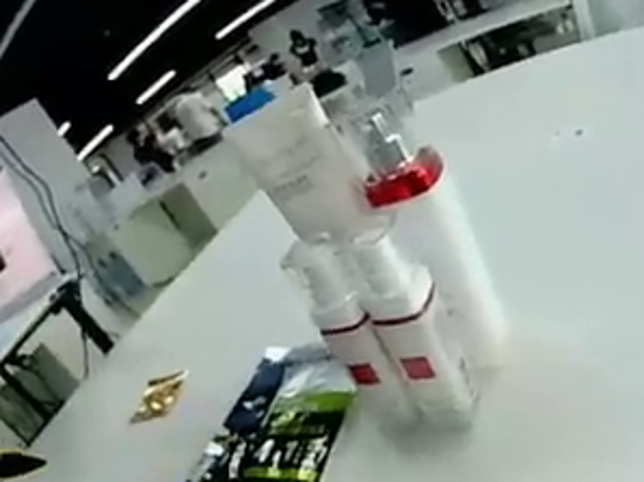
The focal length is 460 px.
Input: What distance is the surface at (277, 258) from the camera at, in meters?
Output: The depth is 0.624 meters.
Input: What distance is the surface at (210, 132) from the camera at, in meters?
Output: The depth is 4.635 meters.
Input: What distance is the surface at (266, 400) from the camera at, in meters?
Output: The depth is 0.335 meters.
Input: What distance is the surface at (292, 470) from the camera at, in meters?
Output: The depth is 0.257 meters.
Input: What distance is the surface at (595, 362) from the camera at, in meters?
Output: The depth is 0.215 meters.
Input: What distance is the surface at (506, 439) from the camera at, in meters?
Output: The depth is 0.205 meters.
